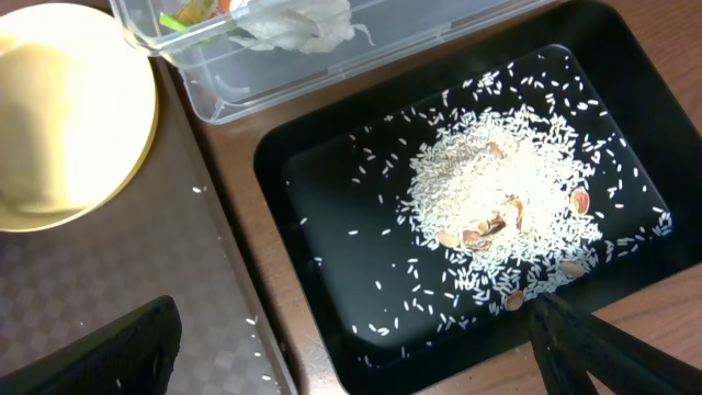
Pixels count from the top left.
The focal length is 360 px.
Prompt: Horizontal alignment with the black tray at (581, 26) requires moving which way, left or right?
Response: right

Prompt: how much further does the gripper need to advance to be level with the black tray
Answer in inches.
Response: 8.5 inches

Prompt: Estimate the vertical offset, in the tool frame, from the end-effector axis to the black tray. Answer in inches.
Response: up 3.0 inches

